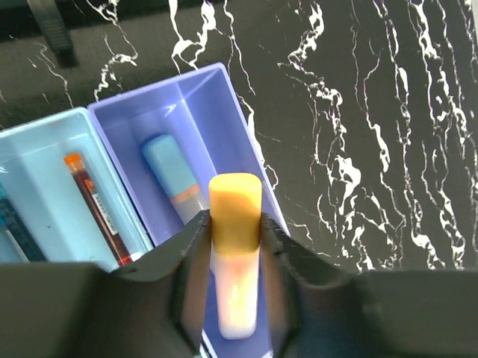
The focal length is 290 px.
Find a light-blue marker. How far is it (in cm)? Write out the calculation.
Pixel: (168, 168)
Edge pixels: (161, 185), (190, 169)
Span in pixels = sqrt((190 - 161)^2 + (185 - 169)^2) = 33 px
Real span: about 2.3 cm
Distance from the camera = focal length * real span / span in pixels = 290 * 2.3 / 33 = 20.2 cm
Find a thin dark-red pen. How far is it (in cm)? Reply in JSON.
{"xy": [93, 209], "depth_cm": 19.0}
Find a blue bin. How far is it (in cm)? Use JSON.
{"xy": [45, 149], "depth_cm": 18.2}
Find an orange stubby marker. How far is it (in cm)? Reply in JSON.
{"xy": [234, 198], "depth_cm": 12.7}
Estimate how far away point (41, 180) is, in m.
0.182
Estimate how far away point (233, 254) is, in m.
0.140
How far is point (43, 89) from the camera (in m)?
0.185
